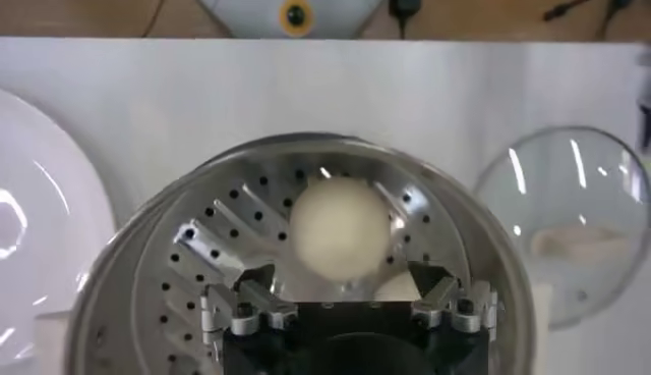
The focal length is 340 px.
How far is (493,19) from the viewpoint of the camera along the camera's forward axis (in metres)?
1.155

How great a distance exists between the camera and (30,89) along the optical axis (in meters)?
0.352

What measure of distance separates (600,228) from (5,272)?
71.1 cm

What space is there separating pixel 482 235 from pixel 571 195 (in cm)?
32.7

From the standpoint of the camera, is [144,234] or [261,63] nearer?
[144,234]

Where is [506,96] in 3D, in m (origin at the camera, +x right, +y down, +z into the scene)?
(0.228, -0.125, 0.427)

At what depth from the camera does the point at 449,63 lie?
41.2cm

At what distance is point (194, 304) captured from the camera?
0.268 metres

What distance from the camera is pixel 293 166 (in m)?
0.254

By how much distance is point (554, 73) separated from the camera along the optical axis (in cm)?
43.1

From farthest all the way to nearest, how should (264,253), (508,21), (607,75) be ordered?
1. (508,21)
2. (607,75)
3. (264,253)

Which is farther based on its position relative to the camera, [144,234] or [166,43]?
[166,43]

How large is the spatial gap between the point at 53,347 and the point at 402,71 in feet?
1.342

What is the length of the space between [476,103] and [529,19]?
3.424 feet

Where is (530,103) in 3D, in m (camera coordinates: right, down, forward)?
(0.263, -0.117, 0.433)

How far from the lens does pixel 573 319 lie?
0.476 meters

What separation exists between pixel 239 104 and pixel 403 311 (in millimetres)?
309

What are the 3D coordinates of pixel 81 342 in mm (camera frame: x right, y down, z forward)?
(-144, 87, 193)

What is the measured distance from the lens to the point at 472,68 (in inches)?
16.41

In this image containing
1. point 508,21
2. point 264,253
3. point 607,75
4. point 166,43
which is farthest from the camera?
point 508,21

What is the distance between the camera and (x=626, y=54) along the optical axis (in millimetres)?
439

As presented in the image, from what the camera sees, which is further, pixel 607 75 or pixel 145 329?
pixel 607 75

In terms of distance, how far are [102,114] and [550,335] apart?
65.9 cm
